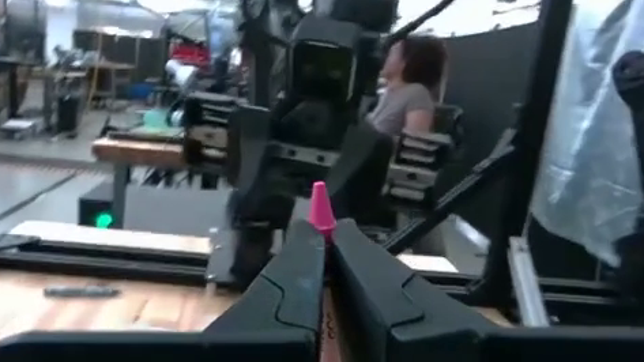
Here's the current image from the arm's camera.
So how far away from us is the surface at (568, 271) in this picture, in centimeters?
Around 266.8 centimeters
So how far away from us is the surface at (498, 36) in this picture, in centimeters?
Around 350.3 centimeters
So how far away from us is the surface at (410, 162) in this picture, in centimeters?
Around 30.1 centimeters
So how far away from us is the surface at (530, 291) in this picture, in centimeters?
Around 62.1 centimeters
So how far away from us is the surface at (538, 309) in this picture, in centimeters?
Around 60.9 centimeters
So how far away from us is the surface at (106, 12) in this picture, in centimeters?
Around 493.5 centimeters
